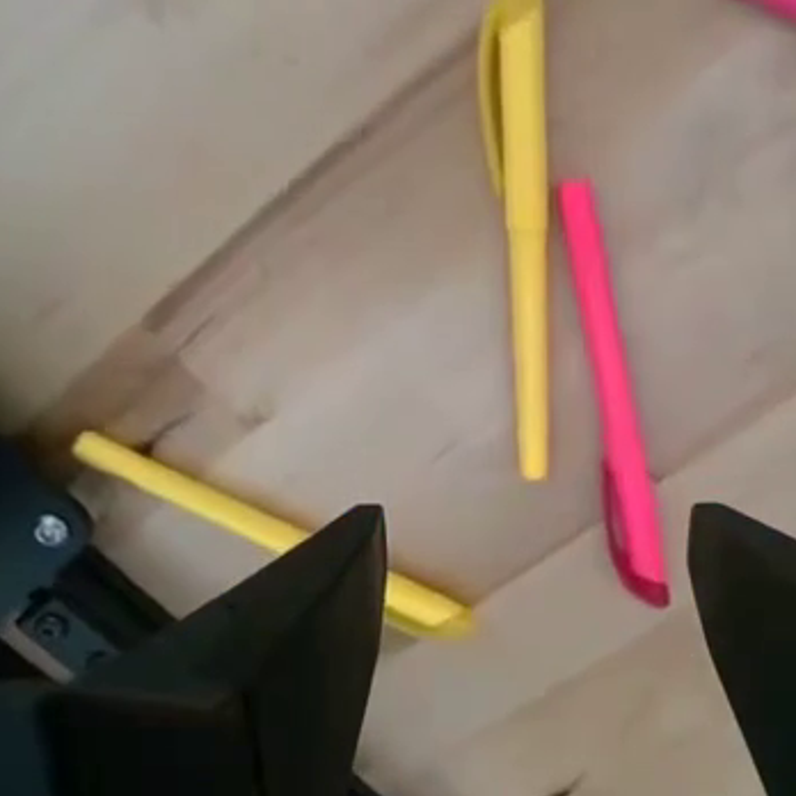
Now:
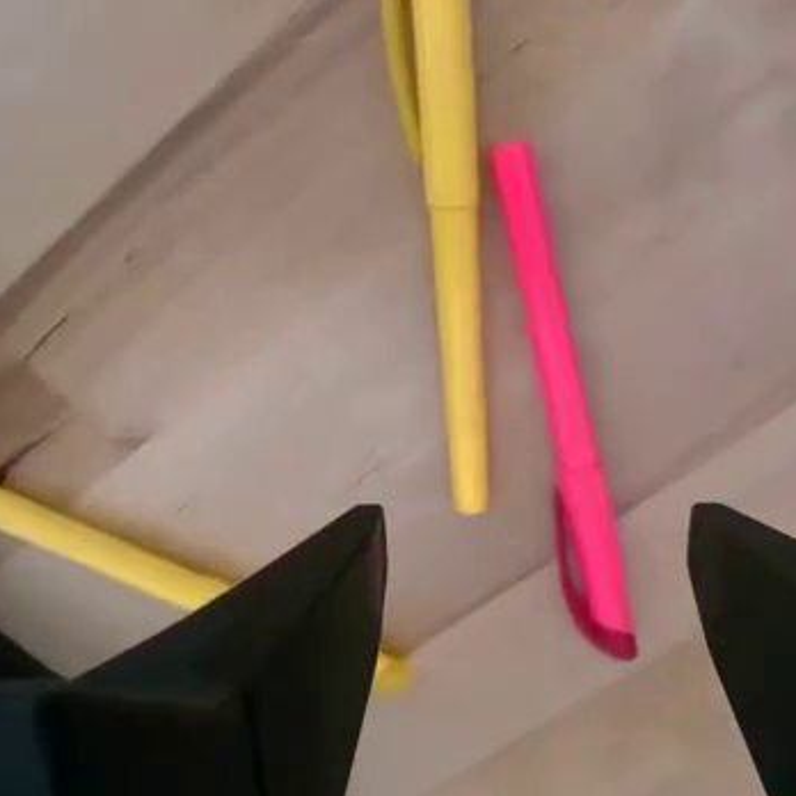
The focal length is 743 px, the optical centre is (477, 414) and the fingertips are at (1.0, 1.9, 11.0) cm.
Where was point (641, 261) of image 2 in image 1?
[675, 273]
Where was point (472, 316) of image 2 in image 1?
[540, 320]
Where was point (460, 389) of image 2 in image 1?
[528, 379]
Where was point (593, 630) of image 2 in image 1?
[634, 582]
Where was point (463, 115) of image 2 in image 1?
[537, 158]
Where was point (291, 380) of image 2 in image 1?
[388, 370]
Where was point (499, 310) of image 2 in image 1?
[560, 313]
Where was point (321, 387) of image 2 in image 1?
[413, 375]
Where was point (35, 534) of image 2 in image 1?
[176, 496]
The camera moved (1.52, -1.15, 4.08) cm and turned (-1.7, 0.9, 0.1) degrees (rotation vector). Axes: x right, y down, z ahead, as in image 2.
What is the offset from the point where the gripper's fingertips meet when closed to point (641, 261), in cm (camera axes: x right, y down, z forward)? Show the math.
Same point in image 1: (675, 273)
Lens distortion: small
With the camera's turn undone = (675, 273) rotated by (1.7, -0.9, -0.1) degrees = (663, 250)
Disparity in x = 663 - 641 = 22 px
Pixels from centre = 663 - 477 = 186 px
Depth = (focal length * move right - pixels from centre * move ahead) / disparity = (743 * 1.52 - 186 * 4.08) / 22 = (1129.36 - 758.88) / 22 = 370.48 / 22 = 16.8 cm
Right of the camera = (x - centre x) * depth / focal length = (641 - 477) * 16.8 / 743 = 3.7 cm
Down from the camera = (y - centre y) * depth / focal length = (261 - 414) * 16.8 / 743 = -3.5 cm
From the fingertips = (right, down, depth) - fingertips = (3.7, -3.5, 16.8) - (1.0, 1.9, 11.0) = (2.7, -5.4, 5.8) cm
Between the fingers? no
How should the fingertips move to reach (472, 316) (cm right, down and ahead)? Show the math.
Same point in image 1: (540, 320)
Lens distortion: small
With the camera's turn undone = (540, 320) rotated by (1.7, -0.9, -0.1) degrees = (528, 298)
Disparity in x = 528 - 472 = 56 px
Pixels from centre = 528 - 477 = 51 px
Depth = (focal length * move right - pixels from centre * move ahead) / disparity = (743 * 1.52 - 51 * 4.08) / 56 = (1129.36 - 208.08) / 56 = 921.28 / 56 = 16.5 cm
Right of the camera = (x - centre x) * depth / focal length = (472 - 477) * 16.5 / 743 = -0.1 cm
Down from the camera = (y - centre y) * depth / focal length = (316 - 414) * 16.5 / 743 = -2.2 cm
From the fingertips = (right, down, depth) - fingertips = (-0.1, -2.2, 16.5) - (1.0, 1.9, 11.0) = (-1.1, -4.1, 5.5) cm
Between the fingers? no
